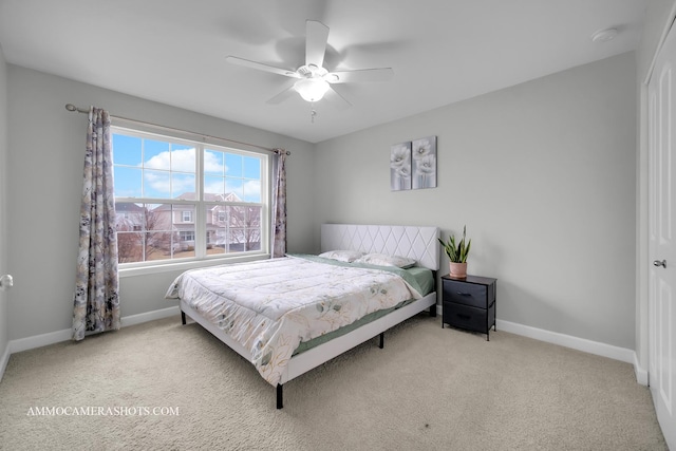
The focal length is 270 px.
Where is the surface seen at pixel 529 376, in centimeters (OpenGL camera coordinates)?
(145, -115, -206)

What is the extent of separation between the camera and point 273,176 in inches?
171

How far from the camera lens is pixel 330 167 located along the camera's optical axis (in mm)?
4738

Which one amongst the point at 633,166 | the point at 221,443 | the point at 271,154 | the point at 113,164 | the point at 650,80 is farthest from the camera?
the point at 271,154

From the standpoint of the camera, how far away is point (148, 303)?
3180 mm

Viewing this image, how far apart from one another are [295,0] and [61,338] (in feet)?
11.9

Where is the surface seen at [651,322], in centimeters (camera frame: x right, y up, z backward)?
(203, -63, -176)

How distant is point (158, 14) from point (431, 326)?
361 centimetres

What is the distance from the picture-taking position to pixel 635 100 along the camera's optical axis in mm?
2209

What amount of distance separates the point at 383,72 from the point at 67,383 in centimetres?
324

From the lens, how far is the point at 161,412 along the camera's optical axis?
5.55ft

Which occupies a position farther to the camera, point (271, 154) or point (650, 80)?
point (271, 154)

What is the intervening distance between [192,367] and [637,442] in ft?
9.41

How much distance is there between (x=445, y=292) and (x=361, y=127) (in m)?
2.64

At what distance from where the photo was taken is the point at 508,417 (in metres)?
1.64

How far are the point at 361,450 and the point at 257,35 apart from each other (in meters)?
2.77

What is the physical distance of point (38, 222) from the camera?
2.57 m

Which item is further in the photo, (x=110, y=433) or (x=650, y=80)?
(x=650, y=80)

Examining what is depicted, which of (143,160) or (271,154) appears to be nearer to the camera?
(143,160)

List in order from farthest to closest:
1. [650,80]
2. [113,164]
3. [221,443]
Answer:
[113,164] → [650,80] → [221,443]

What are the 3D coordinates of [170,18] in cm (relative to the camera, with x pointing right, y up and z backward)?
(-116, 143, -188)

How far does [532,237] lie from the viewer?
2717 millimetres

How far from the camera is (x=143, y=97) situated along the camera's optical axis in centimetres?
310
